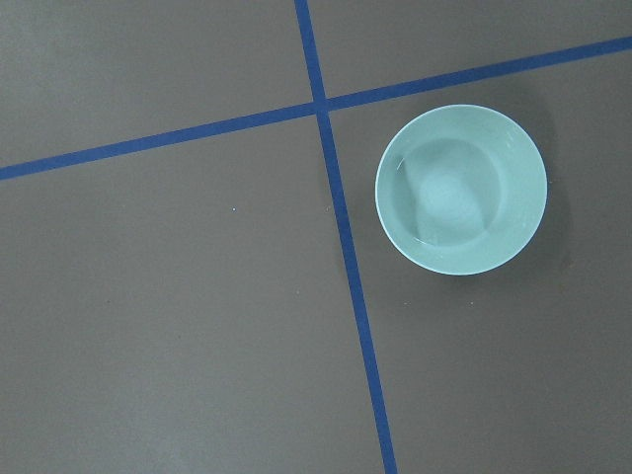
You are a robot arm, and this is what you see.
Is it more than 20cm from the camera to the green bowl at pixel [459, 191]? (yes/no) Yes.
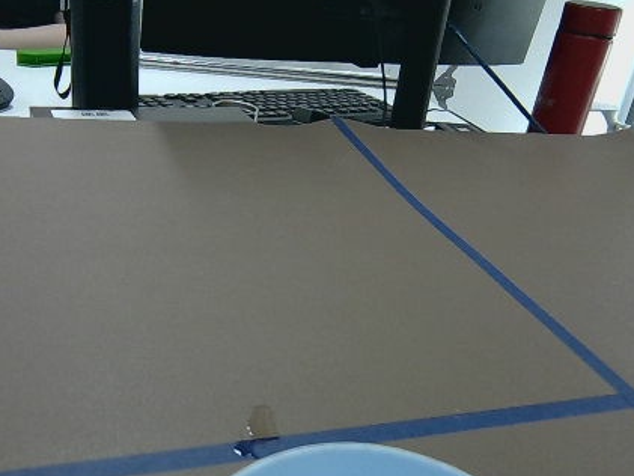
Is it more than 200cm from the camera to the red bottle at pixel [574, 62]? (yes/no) No.
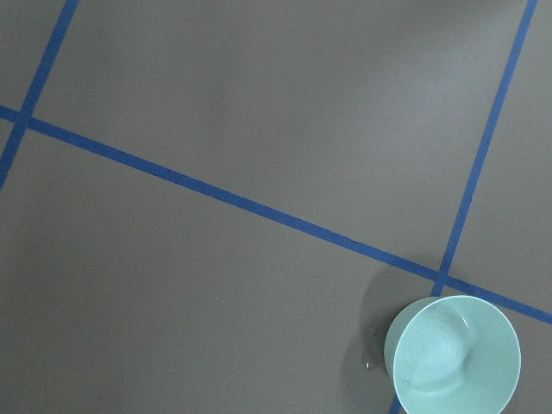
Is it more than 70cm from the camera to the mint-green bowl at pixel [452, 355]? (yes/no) No.
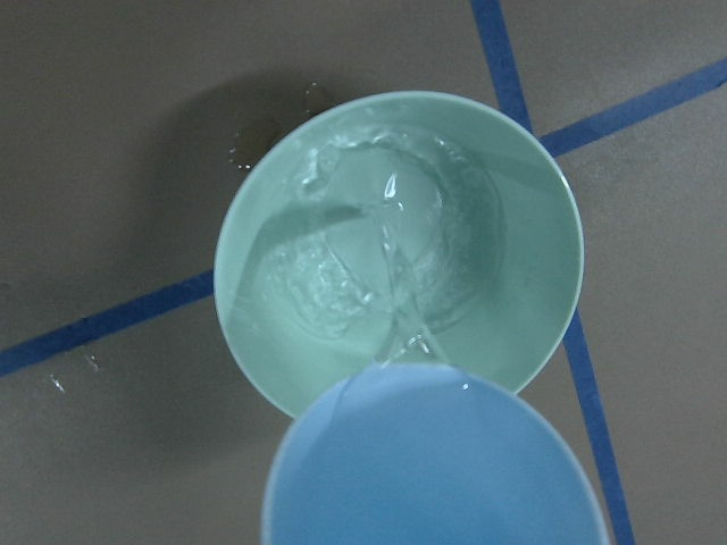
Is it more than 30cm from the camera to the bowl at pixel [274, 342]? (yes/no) No.
